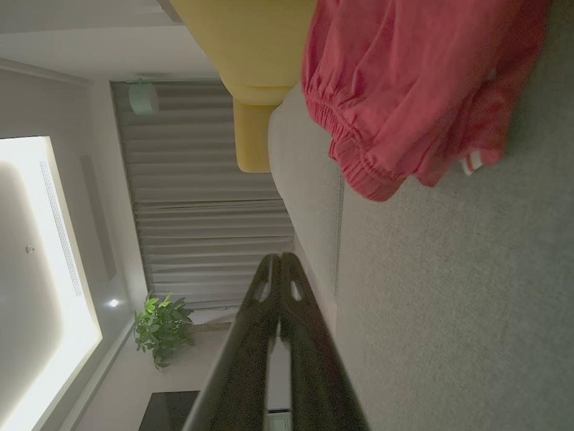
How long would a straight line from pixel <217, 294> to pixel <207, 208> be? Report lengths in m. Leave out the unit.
1.25
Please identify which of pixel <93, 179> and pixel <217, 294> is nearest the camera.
pixel <93, 179>
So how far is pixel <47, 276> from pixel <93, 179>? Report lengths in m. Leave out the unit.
1.29
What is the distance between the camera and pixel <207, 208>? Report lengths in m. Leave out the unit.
3.80
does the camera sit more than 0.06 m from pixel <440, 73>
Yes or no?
Yes.
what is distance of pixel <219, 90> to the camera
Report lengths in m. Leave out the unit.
3.45
